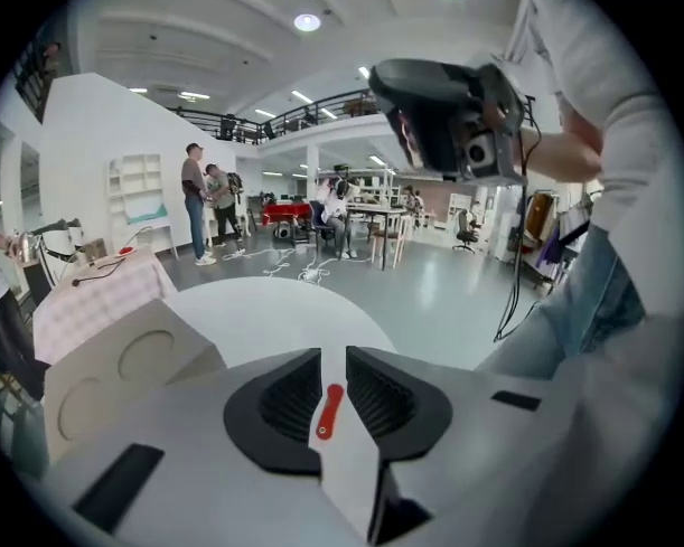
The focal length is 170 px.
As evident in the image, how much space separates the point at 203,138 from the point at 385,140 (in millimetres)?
3845

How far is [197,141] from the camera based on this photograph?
6.628 feet

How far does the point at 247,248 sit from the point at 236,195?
1145mm

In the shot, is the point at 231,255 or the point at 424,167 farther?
the point at 231,255

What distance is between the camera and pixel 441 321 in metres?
1.274

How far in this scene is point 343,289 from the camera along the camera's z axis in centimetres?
164.9

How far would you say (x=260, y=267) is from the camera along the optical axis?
1906 millimetres

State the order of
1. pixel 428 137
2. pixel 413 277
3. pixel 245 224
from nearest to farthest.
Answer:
pixel 428 137 < pixel 413 277 < pixel 245 224

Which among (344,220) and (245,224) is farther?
(245,224)

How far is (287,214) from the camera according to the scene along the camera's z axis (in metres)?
2.515

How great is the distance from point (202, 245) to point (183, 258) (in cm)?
73.5

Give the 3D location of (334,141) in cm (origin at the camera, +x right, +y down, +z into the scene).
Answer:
(-15.9, -318.9, 343.7)

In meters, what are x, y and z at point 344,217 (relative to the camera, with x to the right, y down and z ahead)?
(0.033, -0.747, 2.181)

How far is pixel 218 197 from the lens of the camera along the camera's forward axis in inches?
88.08

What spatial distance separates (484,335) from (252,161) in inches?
275.54

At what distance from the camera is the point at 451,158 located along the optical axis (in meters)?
0.147

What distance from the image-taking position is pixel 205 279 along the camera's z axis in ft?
5.123

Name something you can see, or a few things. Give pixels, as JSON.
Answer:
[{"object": "red slider", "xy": [327, 412]}]
